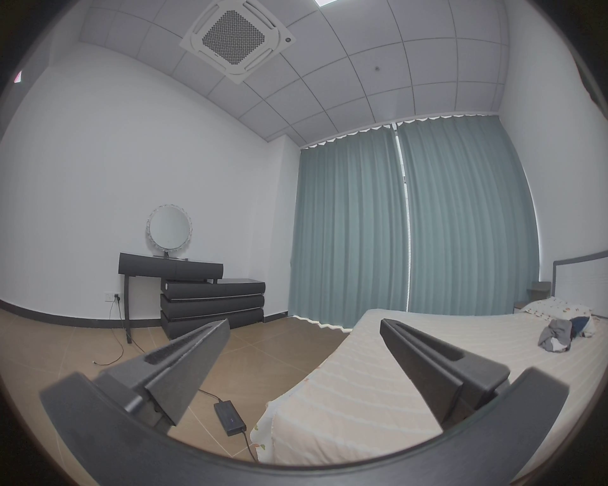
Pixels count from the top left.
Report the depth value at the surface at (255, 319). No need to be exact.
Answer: 193 cm
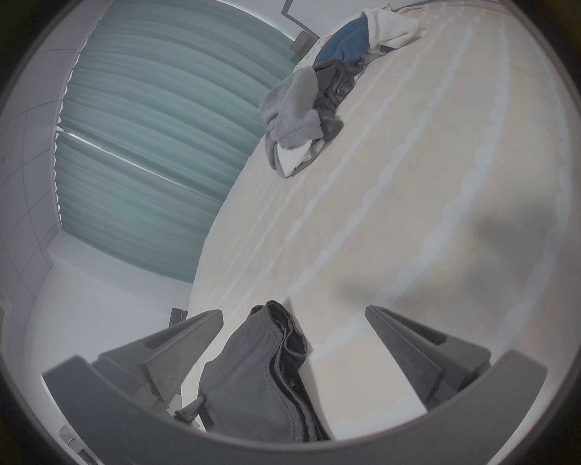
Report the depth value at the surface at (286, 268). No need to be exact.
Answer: 22 cm
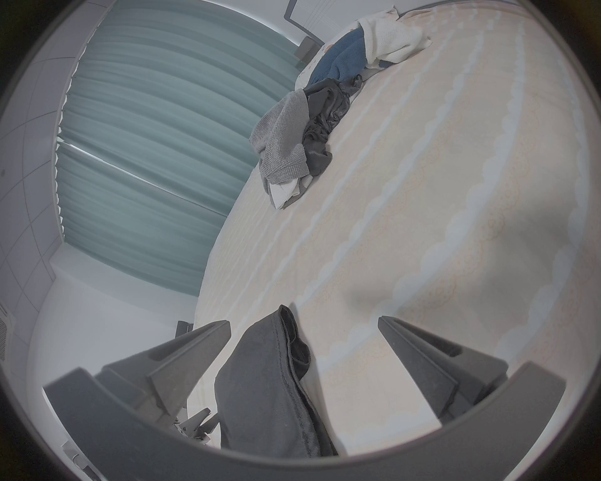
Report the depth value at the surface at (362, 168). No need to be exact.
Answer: 19 cm
